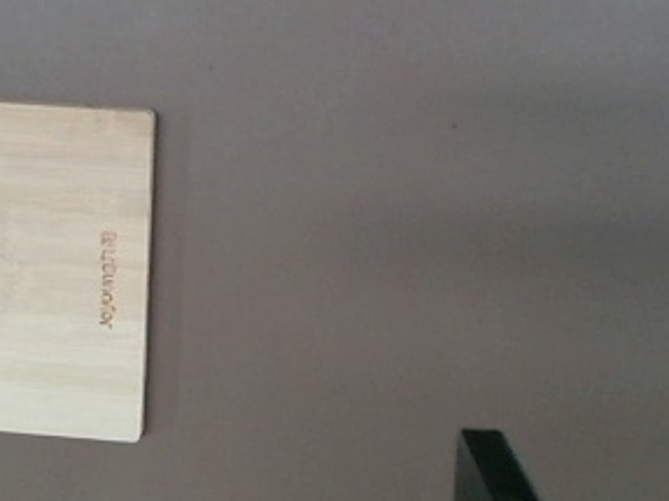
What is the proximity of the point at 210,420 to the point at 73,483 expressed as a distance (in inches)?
4.51

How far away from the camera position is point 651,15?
0.596 meters

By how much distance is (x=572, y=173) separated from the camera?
0.624 metres

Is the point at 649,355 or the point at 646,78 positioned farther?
the point at 649,355

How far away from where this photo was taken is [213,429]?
666 millimetres

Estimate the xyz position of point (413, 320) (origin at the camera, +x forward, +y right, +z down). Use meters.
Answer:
(0.649, 0.054, 0.047)

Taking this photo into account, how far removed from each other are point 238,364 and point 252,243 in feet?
0.295

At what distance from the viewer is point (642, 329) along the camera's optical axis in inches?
25.91

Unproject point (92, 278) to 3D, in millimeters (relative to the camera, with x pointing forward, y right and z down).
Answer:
(618, -168, 19)

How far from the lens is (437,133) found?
61.1 centimetres

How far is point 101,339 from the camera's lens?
63.2cm

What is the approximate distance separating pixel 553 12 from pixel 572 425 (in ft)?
0.955

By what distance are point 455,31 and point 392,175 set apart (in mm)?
105

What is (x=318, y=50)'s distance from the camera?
59.0 cm

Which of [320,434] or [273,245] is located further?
[320,434]

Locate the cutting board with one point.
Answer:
(31, 315)

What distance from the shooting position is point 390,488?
0.686 meters

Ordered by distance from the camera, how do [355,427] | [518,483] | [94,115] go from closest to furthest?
[518,483], [94,115], [355,427]
